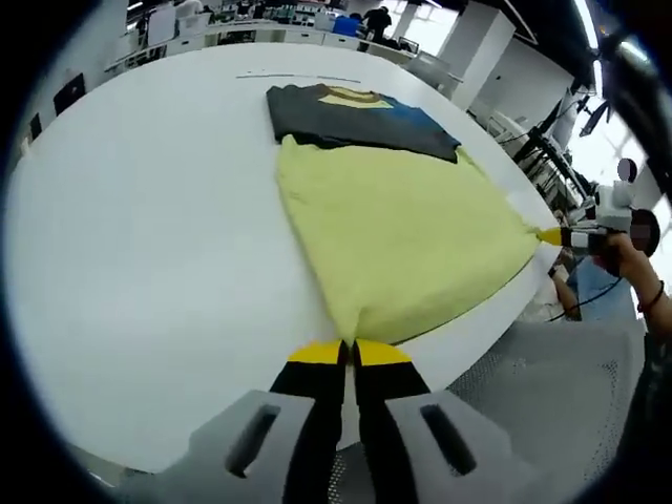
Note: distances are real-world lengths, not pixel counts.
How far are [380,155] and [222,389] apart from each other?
0.910 feet

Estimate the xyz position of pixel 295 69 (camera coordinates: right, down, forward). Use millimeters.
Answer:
(-118, -416, 388)

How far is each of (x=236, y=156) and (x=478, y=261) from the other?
26.6 centimetres

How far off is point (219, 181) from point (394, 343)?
201 mm

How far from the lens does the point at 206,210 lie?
157 mm

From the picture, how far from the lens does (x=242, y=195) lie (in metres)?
0.174

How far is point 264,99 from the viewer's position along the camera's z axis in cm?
27.6

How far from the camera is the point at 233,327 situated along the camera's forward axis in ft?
0.399

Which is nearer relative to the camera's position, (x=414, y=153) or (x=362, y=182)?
(x=362, y=182)

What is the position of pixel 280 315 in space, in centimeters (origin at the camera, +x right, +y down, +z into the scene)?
(-4.2, 4.5, 13.5)

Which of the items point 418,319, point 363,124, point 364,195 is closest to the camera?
point 418,319

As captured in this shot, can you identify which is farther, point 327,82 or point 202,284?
point 327,82

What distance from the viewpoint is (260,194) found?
0.181m

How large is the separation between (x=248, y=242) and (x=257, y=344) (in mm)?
75

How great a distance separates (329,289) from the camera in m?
0.148

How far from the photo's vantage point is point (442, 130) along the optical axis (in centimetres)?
35.8

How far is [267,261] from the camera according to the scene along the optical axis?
152mm

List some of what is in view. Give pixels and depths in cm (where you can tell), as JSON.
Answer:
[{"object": "grey mesh chair", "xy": [547, 389]}, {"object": "white round table", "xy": [146, 210]}, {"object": "dark folded shirt", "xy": [358, 114], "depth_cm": 29.8}, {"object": "yellow-green garment", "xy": [404, 235], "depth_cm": 19.1}]
